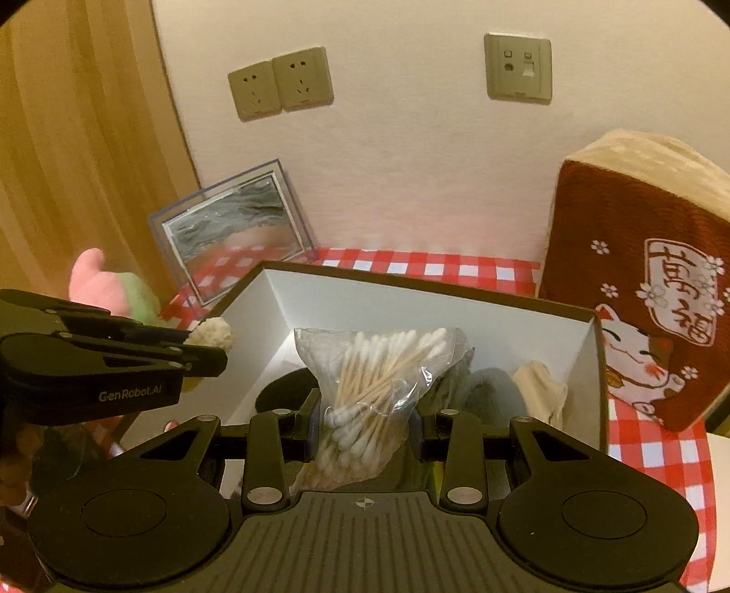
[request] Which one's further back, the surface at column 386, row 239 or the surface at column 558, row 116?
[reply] The surface at column 386, row 239
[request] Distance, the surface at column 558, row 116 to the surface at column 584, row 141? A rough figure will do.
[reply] 5 cm
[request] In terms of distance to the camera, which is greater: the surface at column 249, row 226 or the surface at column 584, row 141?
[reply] The surface at column 249, row 226
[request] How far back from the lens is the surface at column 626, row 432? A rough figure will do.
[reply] 25 cm
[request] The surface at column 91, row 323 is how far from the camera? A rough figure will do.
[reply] 16 cm
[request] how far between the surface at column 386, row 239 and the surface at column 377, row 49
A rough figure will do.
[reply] 30 cm
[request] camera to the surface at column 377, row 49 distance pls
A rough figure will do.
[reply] 34 cm
